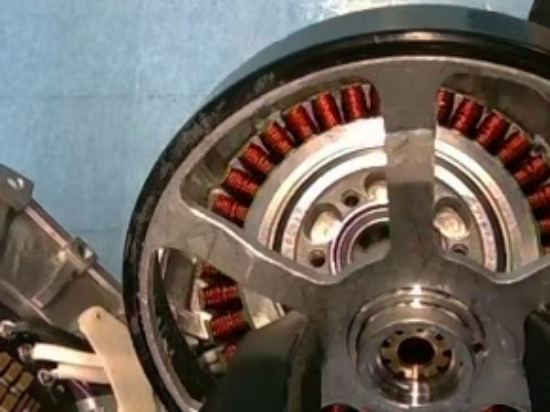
How far is the spot at x=494, y=250 from where the picture was taken?
(1) 54 millimeters (2) 99 millimeters
Answer: 2
How far is the spot at x=471, y=85 from me, looking through this camera?
(1) 197 millimeters (2) 93 millimeters
Answer: 2
What is the direct line distance between the spot at x=267, y=205 and the spot at x=471, y=85?
(1) 129 millimeters (2) 51 millimeters (3) 81 millimeters (4) 32 millimeters
Answer: 4
How far away does the spot at x=142, y=233 sit from the point where this was shot?
(1) 31 millimeters (2) 103 millimeters (3) 56 millimeters (4) 17 millimeters
Answer: 2
The spot at x=12, y=229 is less than 200 millimeters from camera, true?
(1) Yes (2) No
Answer: 1
How far from the camera would you say the spot at x=267, y=205 is?
(1) 104 millimeters (2) 61 millimeters
Answer: 1
Can you tell how far the spot at x=254, y=331 is from the camera?
(1) 64 millimeters (2) 129 millimeters (3) 45 millimeters (4) 91 millimeters
Answer: 4
please estimate depth for the spot at x=256, y=269
(1) 100 millimeters (2) 212 millimeters
Answer: 1
